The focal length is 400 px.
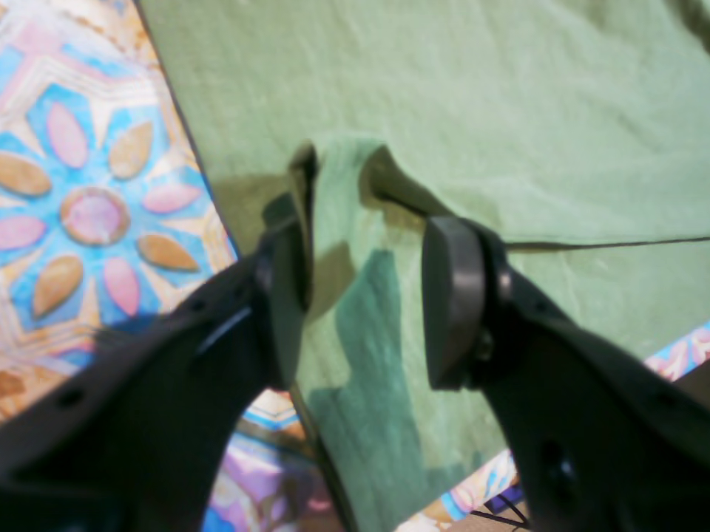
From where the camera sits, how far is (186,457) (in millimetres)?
74

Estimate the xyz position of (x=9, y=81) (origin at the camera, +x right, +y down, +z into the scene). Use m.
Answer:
(-0.099, -0.053, 0.120)

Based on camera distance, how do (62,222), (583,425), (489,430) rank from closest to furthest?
1. (583,425)
2. (62,222)
3. (489,430)

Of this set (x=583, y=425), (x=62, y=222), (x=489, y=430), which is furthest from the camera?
(x=489, y=430)

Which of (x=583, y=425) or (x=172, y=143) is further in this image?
(x=172, y=143)

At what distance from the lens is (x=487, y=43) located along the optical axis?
0.570 ft

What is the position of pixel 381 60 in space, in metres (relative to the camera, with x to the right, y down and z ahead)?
(0.011, -0.081, 0.158)

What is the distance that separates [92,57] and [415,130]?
110mm

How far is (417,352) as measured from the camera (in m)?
0.150

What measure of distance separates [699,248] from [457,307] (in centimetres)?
19.1

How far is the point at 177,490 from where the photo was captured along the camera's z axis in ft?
0.234

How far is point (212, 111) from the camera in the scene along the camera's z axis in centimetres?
13.7

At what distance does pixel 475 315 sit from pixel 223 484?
0.355ft

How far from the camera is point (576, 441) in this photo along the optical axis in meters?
0.066

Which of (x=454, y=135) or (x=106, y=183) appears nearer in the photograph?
(x=106, y=183)

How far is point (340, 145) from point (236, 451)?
111mm

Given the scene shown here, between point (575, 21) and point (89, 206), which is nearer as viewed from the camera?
point (89, 206)

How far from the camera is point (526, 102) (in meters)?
0.179

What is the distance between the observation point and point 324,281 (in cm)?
13.5

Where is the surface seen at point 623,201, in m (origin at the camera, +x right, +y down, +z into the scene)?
(0.124, -0.030, 0.177)

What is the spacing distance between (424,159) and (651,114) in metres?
0.125

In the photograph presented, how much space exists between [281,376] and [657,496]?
7.5 centimetres

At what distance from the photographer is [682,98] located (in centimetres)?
19.7
